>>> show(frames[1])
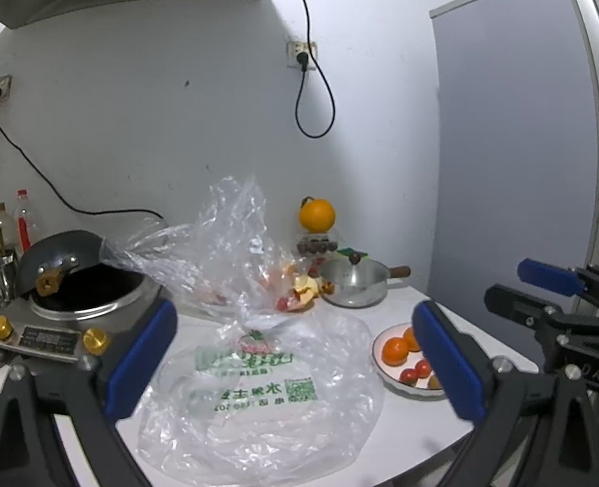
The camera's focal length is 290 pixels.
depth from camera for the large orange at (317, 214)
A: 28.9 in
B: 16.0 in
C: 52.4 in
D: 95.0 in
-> A
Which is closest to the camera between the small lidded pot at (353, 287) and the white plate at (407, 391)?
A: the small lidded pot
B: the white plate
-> B
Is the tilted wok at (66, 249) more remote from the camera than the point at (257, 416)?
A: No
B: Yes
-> B
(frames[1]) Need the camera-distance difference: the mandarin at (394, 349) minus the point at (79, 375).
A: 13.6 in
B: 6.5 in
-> A
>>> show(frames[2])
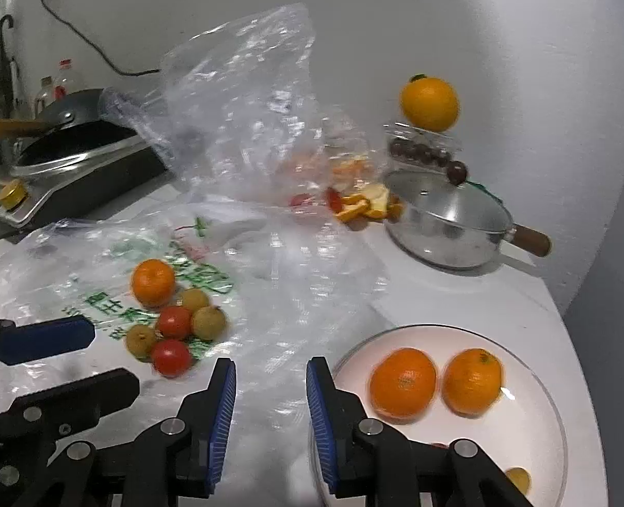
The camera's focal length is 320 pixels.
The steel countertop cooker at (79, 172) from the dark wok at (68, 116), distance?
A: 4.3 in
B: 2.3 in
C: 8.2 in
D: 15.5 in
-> C
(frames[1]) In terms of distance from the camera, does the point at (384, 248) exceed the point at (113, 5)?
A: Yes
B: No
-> A
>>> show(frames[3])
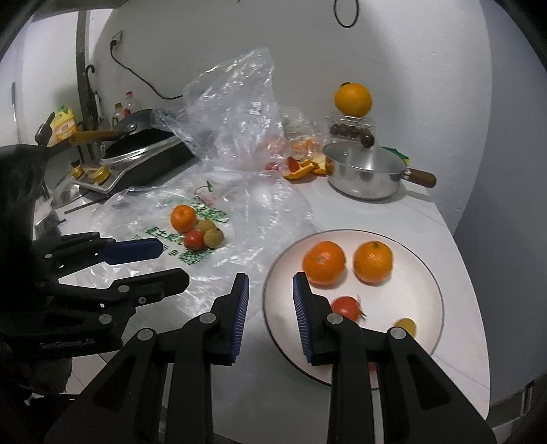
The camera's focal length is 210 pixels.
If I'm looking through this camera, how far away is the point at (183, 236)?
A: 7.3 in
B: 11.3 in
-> B
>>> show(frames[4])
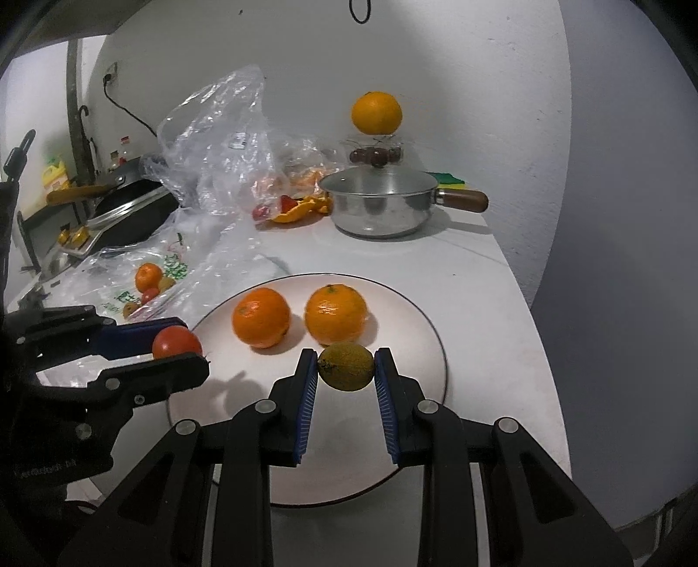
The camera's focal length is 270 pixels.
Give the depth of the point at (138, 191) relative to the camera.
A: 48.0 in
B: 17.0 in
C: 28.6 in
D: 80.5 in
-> B
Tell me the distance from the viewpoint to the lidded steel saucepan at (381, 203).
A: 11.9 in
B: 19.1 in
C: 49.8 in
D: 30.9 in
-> A
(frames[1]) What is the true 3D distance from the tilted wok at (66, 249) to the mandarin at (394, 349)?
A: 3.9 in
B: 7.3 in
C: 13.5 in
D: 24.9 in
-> D
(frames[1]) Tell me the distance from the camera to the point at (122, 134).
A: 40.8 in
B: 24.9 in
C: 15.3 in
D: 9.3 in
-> B
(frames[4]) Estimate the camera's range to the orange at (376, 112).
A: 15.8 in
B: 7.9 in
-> A
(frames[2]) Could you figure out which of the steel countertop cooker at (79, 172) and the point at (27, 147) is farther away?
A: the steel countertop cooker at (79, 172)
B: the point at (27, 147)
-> B
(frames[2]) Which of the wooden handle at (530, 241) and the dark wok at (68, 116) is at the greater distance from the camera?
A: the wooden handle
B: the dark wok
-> B
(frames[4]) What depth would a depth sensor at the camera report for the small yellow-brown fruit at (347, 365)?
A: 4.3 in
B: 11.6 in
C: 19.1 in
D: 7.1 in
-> A
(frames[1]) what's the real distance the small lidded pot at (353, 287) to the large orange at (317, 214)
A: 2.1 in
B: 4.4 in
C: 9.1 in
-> C
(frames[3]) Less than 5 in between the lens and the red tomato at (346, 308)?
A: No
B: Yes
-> A
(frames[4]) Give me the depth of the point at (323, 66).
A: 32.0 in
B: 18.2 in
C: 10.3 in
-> B
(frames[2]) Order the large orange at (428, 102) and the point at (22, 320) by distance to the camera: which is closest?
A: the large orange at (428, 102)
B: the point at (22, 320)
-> B
